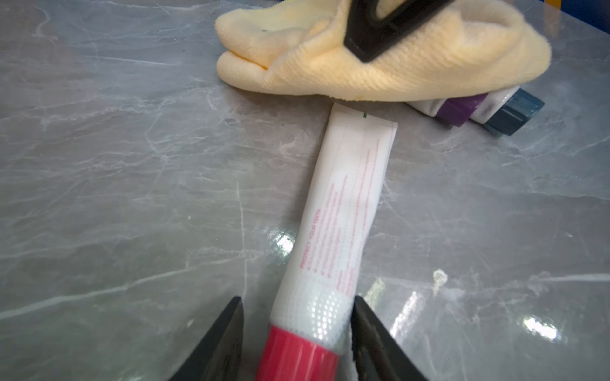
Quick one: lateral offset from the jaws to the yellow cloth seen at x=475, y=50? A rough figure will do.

7 cm right

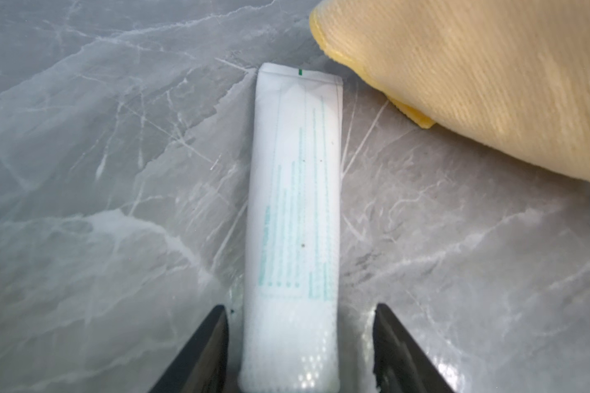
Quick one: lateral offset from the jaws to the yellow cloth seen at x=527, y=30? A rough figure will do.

8 cm right

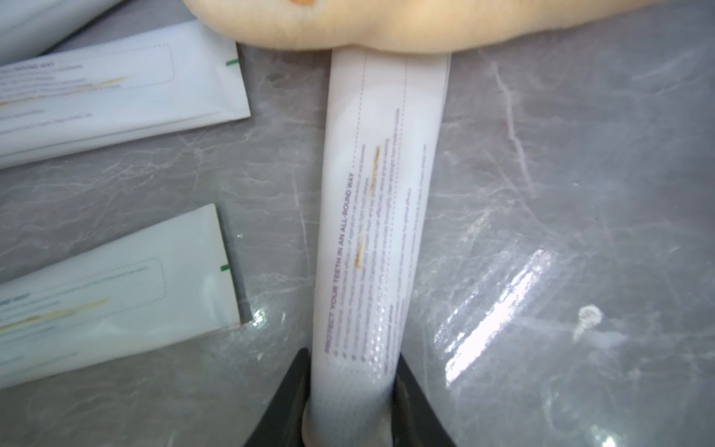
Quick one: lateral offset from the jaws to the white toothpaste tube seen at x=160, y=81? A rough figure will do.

8 cm left

